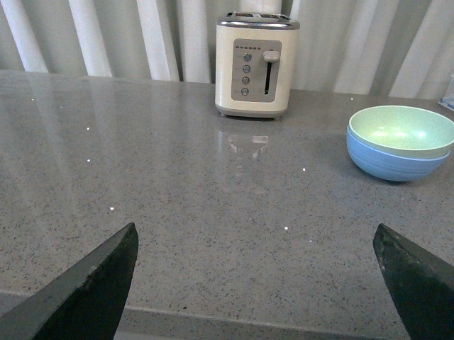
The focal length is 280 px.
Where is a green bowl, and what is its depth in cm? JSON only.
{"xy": [402, 130], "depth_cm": 45.4}
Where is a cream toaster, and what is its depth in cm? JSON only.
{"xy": [255, 65], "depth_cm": 52.1}
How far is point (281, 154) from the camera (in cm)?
47.6
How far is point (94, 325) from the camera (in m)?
0.07
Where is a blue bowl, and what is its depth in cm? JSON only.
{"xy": [386, 163], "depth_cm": 37.2}
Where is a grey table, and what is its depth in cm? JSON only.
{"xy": [178, 199], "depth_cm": 36.4}
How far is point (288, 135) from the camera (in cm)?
54.3
